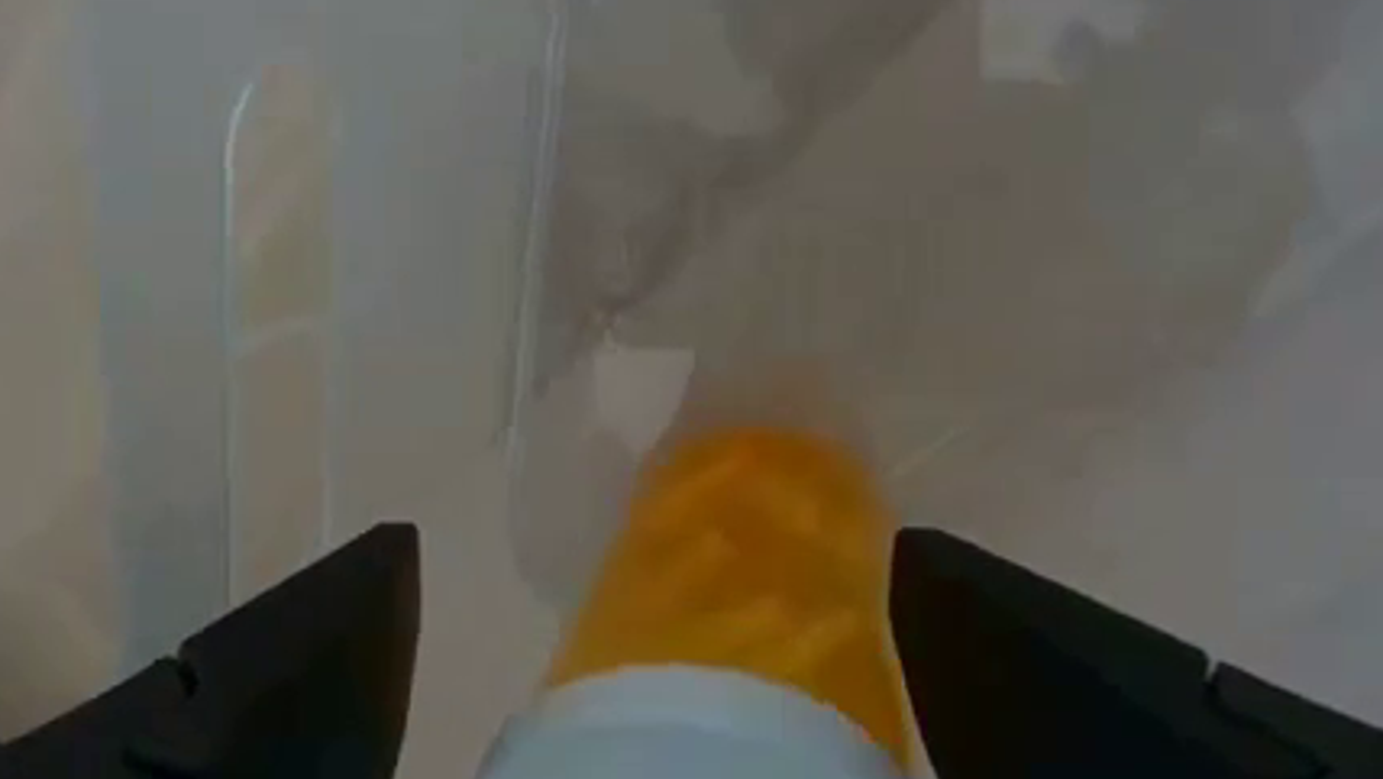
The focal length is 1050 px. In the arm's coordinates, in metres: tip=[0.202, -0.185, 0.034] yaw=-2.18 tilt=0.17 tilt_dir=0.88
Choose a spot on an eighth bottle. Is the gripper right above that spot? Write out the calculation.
Eighth bottle: at (725, 680)
Spot straight below the gripper: (669, 581)
Error right in the picture ≈ 0.007 m
Error up in the picture ≈ 0.001 m
Picture right, in the arm's axes = (cos(yaw), sin(yaw)) = (cos(-2.18), sin(-2.18)) = (-0.572, -0.820)
Picture up, in the arm's axes = (-sin(yaw), cos(yaw)) = (0.820, -0.572)
Move = error right × picture right + error up × picture up = 0.007 × (-0.572, -0.820) + 0.001 × (0.820, -0.572) = (-0.003, -0.006) m
New position = tip + move = (0.202, -0.185) + (-0.003, -0.006) = (0.199, -0.191) m
Length of the move = √((-0.003)² + (-0.006)²) = 0.007 m
Lined up (within 0.02 m)? 0.007 < 0.02, so yes
